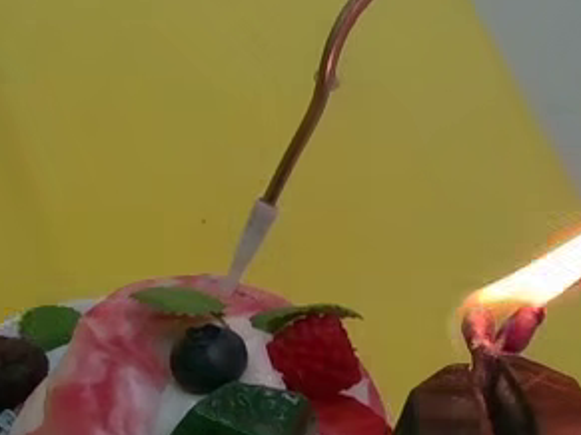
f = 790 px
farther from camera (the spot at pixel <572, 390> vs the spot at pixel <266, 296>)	spot at pixel <266, 296>
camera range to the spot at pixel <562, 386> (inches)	3.2
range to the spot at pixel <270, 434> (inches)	5.7
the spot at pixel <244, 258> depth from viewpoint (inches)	7.2
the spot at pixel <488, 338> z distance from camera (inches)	4.1
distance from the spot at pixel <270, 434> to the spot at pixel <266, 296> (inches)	2.0
